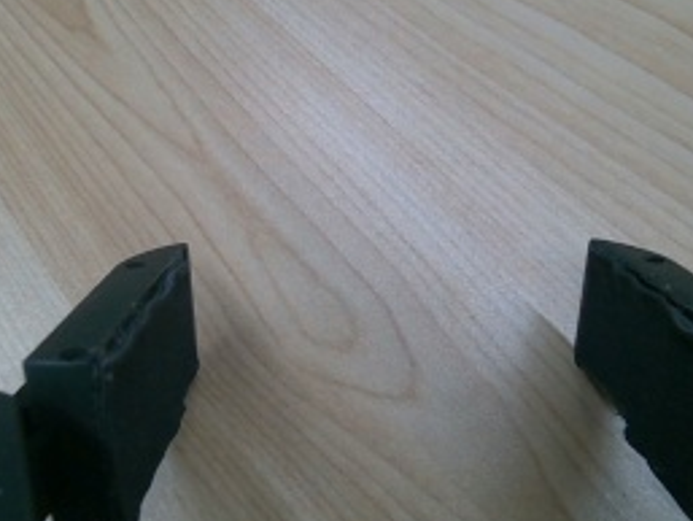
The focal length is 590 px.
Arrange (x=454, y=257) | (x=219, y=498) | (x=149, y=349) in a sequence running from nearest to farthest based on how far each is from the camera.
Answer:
1. (x=149, y=349)
2. (x=219, y=498)
3. (x=454, y=257)

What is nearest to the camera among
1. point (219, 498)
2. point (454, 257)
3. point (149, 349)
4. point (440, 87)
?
point (149, 349)

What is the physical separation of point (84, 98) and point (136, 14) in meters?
0.03

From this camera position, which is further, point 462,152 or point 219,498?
point 462,152

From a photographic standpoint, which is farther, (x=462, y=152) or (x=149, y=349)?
(x=462, y=152)

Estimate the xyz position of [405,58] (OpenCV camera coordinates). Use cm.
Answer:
(1.4, -5.0, 14.2)

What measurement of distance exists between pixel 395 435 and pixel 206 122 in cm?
7.9

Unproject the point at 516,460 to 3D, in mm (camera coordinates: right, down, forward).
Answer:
(28, 33, 99)

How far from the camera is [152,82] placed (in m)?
0.14

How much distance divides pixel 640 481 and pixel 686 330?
0.04m

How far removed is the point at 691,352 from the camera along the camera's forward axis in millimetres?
65

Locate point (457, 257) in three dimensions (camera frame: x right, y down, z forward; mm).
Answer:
(22, -1, 117)

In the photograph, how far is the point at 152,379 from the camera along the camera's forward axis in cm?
7.4

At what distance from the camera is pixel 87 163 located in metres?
0.13

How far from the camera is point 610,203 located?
0.403 feet

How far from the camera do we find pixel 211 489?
0.317 ft

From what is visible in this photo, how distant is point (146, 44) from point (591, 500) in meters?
0.14

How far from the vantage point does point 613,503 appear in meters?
0.10

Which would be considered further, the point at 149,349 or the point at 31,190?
the point at 31,190

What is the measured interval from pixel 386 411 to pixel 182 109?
82 millimetres

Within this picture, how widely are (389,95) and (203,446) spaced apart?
8.6cm

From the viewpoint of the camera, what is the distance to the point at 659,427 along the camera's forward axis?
0.07 meters

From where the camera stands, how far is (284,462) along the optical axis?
0.10 m
